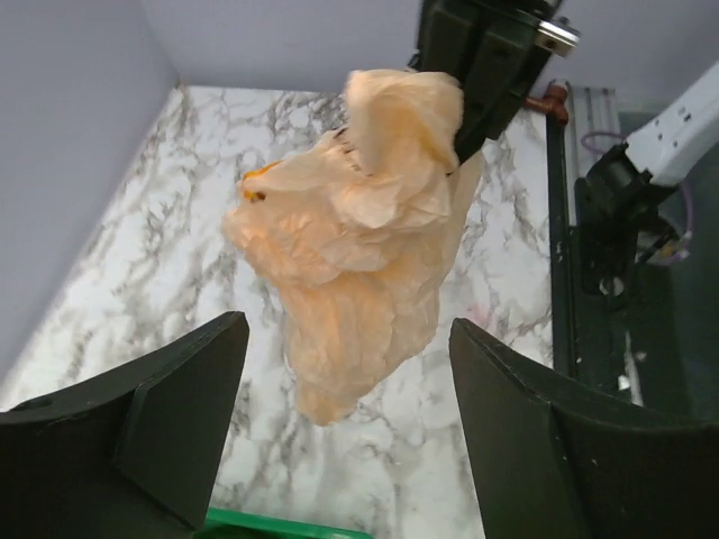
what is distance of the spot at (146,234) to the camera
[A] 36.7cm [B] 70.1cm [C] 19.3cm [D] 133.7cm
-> [B] 70.1cm
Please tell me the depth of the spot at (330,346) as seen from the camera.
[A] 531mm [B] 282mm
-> [B] 282mm
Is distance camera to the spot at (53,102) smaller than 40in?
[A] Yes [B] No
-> [A] Yes
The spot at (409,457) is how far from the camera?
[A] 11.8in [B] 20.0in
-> [B] 20.0in
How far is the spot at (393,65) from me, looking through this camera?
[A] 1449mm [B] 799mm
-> [B] 799mm
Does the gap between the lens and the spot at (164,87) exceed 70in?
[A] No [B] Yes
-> [A] No
